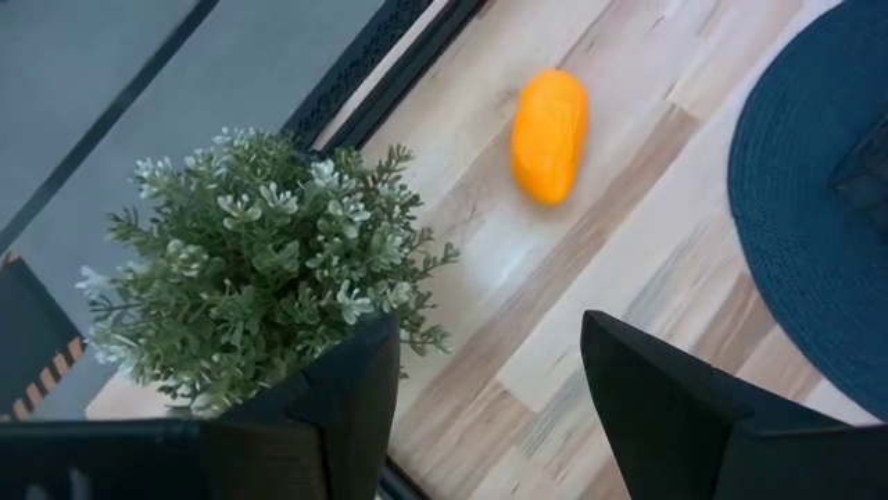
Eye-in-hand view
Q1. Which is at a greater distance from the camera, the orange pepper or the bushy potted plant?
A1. orange pepper

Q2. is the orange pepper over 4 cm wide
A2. Yes.

